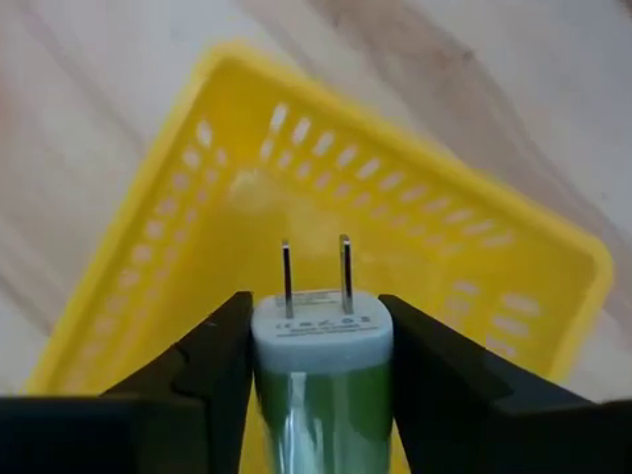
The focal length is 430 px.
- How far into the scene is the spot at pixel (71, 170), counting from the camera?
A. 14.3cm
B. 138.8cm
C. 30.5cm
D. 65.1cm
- A
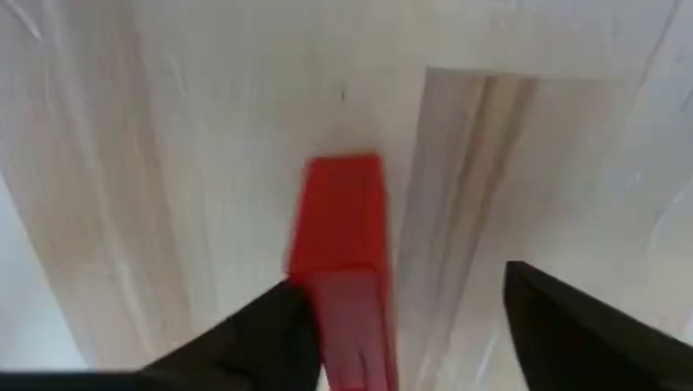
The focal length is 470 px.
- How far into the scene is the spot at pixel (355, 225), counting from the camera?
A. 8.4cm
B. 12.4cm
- A
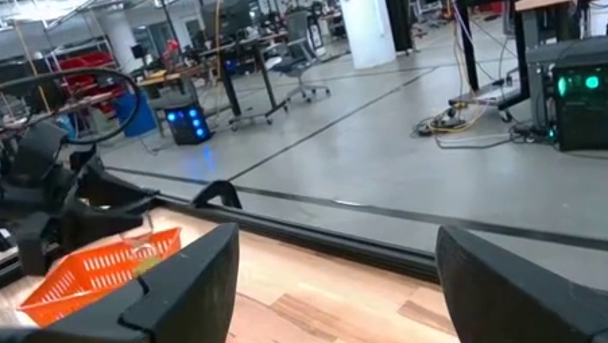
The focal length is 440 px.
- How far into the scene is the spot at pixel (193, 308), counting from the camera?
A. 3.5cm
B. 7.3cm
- B
